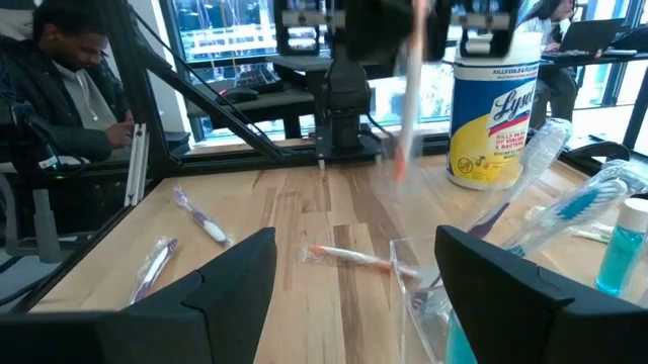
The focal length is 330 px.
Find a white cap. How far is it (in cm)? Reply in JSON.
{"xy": [629, 211], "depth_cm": 26.4}
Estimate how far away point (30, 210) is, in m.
1.059
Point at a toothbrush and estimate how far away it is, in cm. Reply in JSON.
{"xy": [581, 207], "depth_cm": 16.4}
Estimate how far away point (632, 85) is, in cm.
328.2
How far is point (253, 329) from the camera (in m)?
0.083
